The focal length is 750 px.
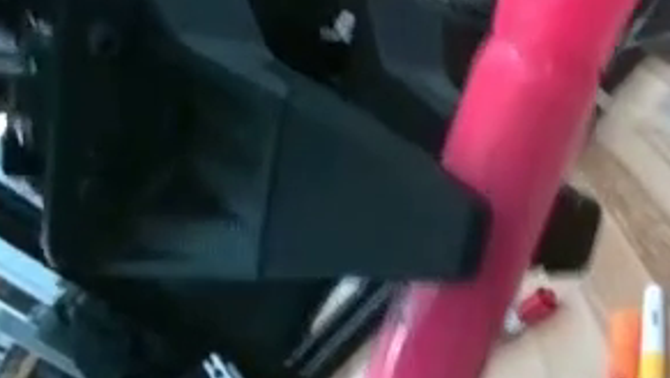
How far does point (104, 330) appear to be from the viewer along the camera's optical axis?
4.465 feet

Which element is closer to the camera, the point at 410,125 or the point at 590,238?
the point at 590,238

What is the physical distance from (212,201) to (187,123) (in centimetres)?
1.6

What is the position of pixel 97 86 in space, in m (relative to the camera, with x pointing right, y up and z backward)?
(-0.039, 0.016, -0.129)

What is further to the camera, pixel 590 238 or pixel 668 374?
pixel 668 374

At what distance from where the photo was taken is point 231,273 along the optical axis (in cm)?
12.4

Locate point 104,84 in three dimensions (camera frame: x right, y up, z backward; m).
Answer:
(-0.038, 0.017, -0.129)

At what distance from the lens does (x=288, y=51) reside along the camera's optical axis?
176mm

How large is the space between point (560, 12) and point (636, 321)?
35.8 centimetres

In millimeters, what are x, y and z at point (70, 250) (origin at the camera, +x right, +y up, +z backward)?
(-46, -11, -133)

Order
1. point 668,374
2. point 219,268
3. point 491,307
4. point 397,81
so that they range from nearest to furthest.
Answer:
point 491,307 → point 219,268 → point 397,81 → point 668,374

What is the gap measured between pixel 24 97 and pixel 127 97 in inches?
0.79

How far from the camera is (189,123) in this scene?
134 mm

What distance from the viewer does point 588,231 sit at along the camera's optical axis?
111mm

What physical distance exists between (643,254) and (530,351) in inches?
3.76

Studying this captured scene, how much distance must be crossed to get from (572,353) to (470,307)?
1.211ft

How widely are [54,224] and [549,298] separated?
41.2 centimetres

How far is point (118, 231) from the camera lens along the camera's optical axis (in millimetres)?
136

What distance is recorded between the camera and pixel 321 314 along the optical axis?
0.81 meters

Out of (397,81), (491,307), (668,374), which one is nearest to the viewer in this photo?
(491,307)

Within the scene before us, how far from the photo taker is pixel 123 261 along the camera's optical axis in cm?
13.7

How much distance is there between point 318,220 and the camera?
0.11 m

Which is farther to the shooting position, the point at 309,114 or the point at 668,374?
the point at 668,374
